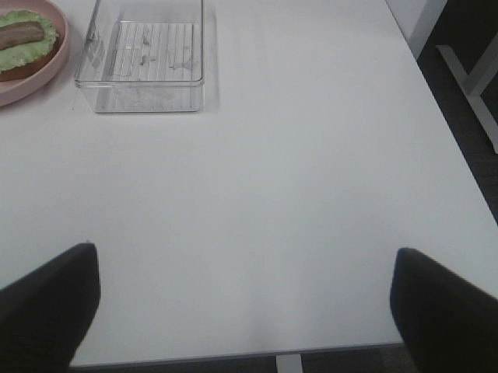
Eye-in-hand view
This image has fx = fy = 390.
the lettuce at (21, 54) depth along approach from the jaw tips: 36.8cm
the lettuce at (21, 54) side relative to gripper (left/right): left
